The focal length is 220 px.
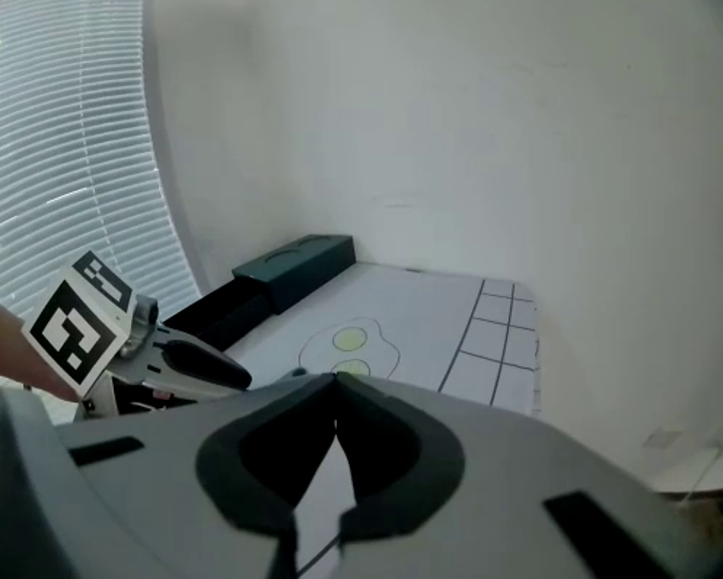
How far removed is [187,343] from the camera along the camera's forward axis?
0.18 m

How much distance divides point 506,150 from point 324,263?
0.37 meters

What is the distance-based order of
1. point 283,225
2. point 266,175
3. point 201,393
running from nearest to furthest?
point 201,393, point 266,175, point 283,225

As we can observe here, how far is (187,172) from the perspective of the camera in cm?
36.2

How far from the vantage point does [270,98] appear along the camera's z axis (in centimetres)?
40.9

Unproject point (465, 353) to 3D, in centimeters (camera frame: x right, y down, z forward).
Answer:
(12.1, 7.5, 24.4)

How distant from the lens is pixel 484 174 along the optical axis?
29.1 cm

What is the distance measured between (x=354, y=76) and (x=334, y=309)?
0.43m

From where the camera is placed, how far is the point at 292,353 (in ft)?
0.94

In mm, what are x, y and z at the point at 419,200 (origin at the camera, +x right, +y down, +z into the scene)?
(105, -157, 371)

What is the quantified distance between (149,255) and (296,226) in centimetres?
38.2

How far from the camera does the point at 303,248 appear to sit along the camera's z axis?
1.521 ft

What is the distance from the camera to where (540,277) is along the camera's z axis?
12.29 inches

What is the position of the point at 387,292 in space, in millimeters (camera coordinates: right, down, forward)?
(45, 5, 384)

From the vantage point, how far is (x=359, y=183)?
41.7 centimetres

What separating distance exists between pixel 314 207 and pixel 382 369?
42.4 cm

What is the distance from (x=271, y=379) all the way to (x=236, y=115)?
1.969 ft

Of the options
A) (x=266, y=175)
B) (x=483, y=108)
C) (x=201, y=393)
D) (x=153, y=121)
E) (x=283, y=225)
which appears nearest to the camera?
(x=201, y=393)

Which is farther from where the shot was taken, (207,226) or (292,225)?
(292,225)

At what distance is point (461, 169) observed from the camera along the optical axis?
0.31 meters

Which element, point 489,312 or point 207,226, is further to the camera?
point 207,226

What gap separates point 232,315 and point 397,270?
0.32 meters
